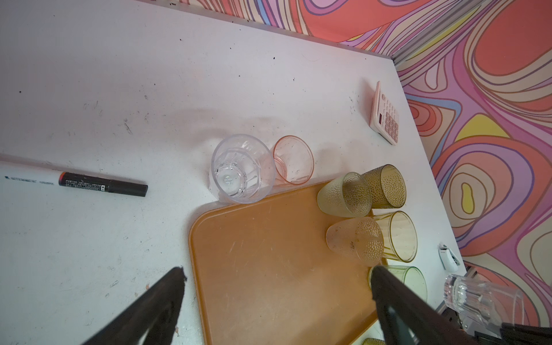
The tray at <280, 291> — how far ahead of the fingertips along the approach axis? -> ~13.5 centimeters
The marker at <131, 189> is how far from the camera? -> ~24.2 centimeters
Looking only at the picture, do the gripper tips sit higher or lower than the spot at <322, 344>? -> higher
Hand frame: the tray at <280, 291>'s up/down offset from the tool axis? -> down: 21.6 centimeters
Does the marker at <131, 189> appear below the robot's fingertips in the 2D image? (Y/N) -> N
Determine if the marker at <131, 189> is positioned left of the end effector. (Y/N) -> Y
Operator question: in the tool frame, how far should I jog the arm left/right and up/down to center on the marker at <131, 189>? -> left: 18.1 centimeters, down: 4.2 centimeters
